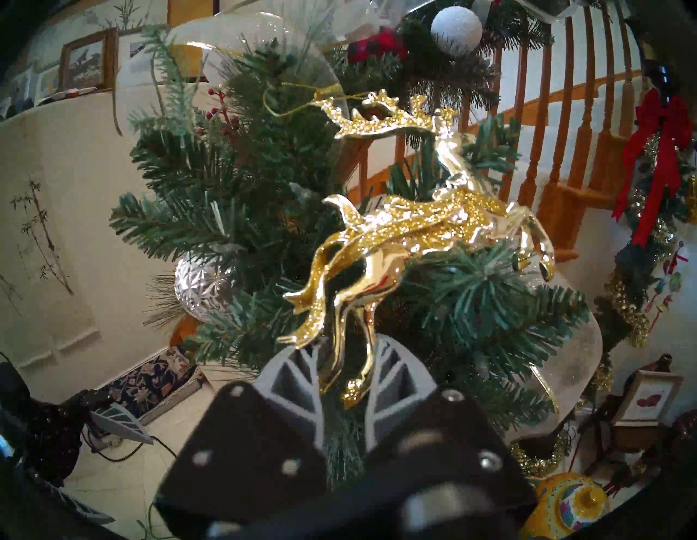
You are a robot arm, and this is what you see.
[request] How do the spot at pixel (158, 382) and the spot at pixel (518, 316) compare, which is closer to the camera?
[reply] The spot at pixel (518, 316) is nearer the lens.
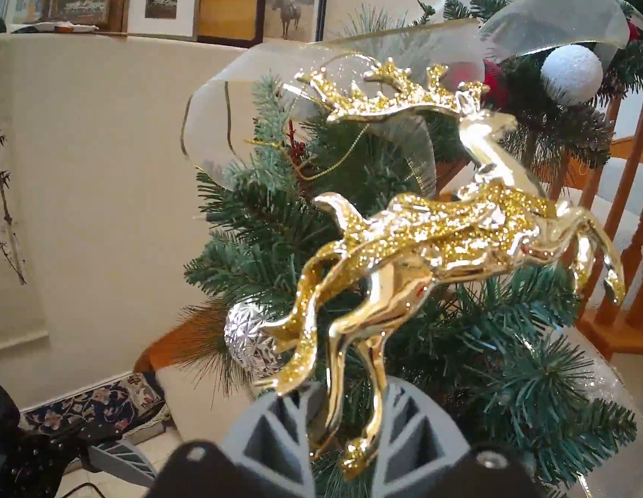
[request] How do the spot at pixel (567, 85) and the spot at pixel (283, 2) compare, which is closer to the camera?
[reply] The spot at pixel (567, 85) is nearer the lens.
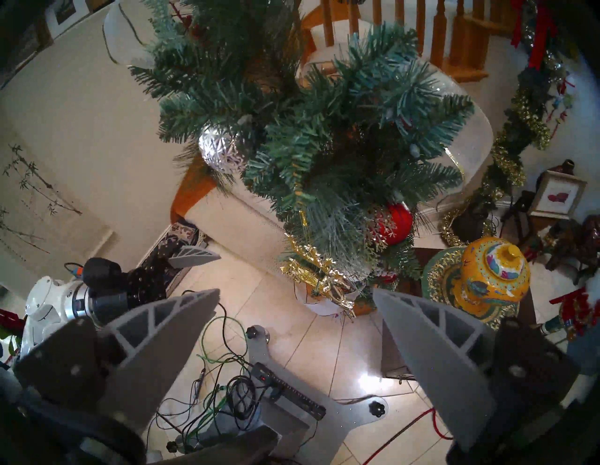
[request] How do the spot at pixel (385, 380) and the spot at pixel (435, 372) compare, which is closer to the camera?
[reply] The spot at pixel (435, 372) is nearer the lens.
